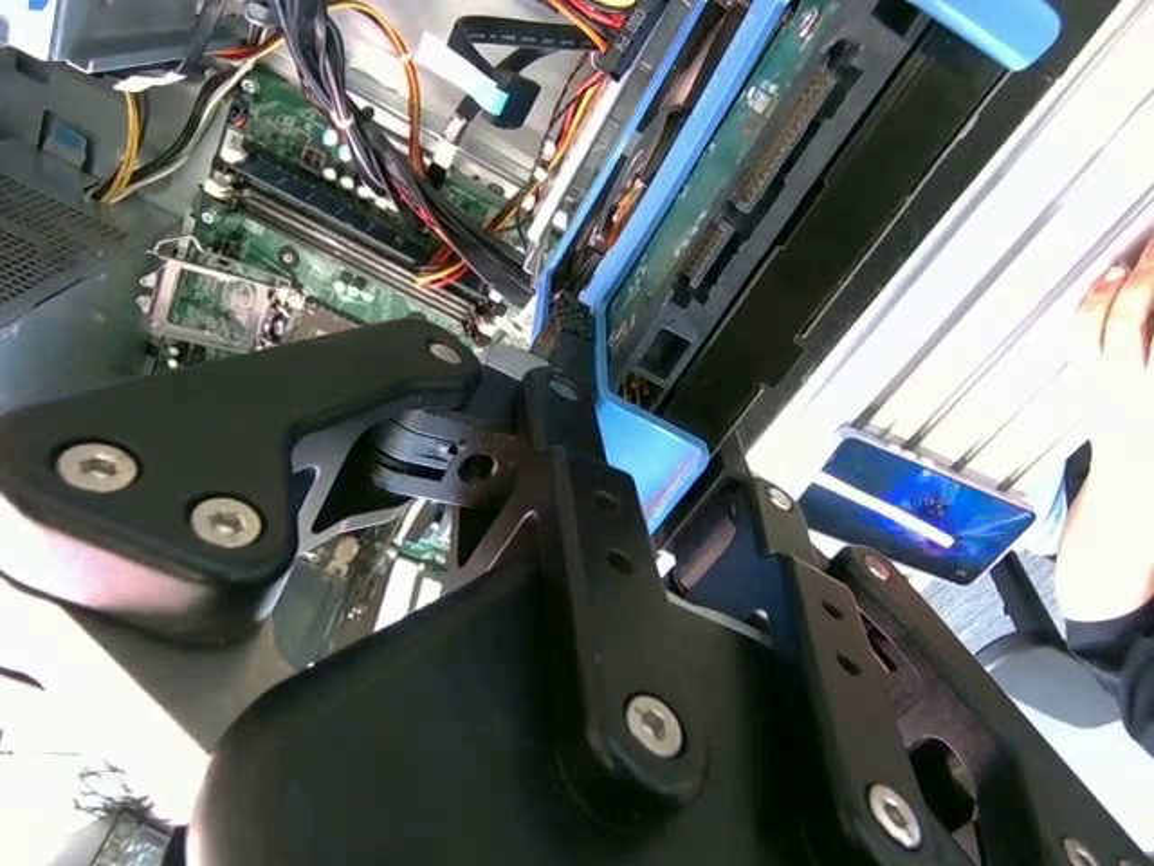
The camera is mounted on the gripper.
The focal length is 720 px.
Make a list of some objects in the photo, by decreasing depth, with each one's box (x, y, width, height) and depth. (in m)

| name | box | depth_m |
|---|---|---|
| black office chair | [975, 554, 145, 175] | 0.723 |
| green circuit board | [398, 516, 53, 54] | 0.491 |
| smartphone | [801, 429, 234, 156] | 0.484 |
| green circuit board | [169, 206, 303, 139] | 0.397 |
| green circuit board | [238, 67, 267, 155] | 0.348 |
| colored wire bundle | [97, 58, 159, 146] | 0.336 |
| colored wire bundle | [90, 92, 56, 110] | 0.327 |
| colored wire bundle | [216, 0, 206, 170] | 0.311 |
| colored wire bundle | [272, 0, 256, 299] | 0.268 |

